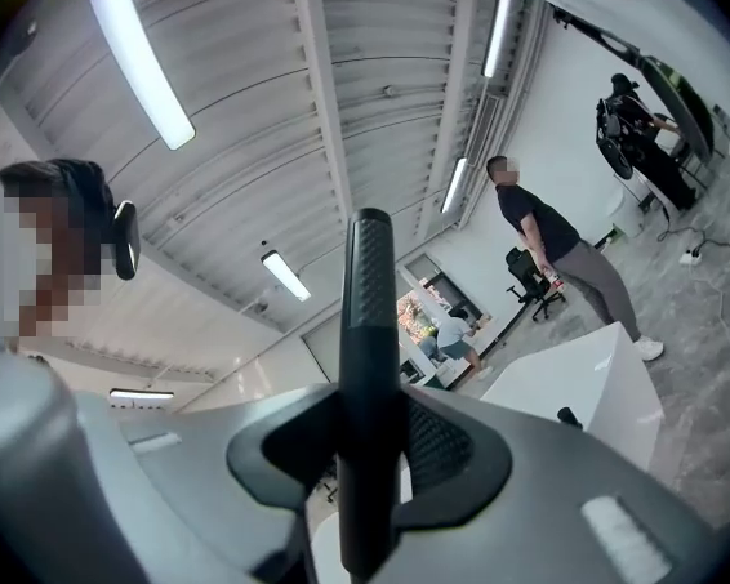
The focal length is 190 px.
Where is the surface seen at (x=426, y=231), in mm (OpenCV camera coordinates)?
(1311, -1307, 3957)

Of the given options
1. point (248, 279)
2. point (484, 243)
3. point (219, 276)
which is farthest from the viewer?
point (484, 243)

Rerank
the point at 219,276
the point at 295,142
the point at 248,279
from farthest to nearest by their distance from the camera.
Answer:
1. the point at 248,279
2. the point at 219,276
3. the point at 295,142

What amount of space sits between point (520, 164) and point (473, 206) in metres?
1.46

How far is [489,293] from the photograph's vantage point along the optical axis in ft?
12.44

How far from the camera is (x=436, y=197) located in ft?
10.15

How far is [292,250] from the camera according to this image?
2.43m

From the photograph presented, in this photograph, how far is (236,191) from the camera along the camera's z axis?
142.0 cm

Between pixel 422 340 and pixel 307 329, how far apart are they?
7.685ft

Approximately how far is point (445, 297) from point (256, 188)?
394.3cm

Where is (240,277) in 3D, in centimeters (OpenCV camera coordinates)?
(-154.0, -17.4, 218.6)

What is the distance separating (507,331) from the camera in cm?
334.7

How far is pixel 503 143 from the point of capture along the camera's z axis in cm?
246.3

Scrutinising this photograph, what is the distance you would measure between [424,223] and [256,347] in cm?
424.1

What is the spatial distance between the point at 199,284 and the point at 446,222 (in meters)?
4.88

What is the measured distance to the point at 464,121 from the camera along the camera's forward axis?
2.18m

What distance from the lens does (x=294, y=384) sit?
11.236 ft

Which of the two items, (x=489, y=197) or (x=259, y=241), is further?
(x=489, y=197)

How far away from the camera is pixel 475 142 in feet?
8.13

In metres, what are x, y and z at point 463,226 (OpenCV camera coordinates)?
(2.471, -1.661, 4.416)

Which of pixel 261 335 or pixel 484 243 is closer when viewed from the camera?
pixel 261 335

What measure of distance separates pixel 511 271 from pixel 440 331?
1457 mm

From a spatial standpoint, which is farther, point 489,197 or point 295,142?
point 489,197
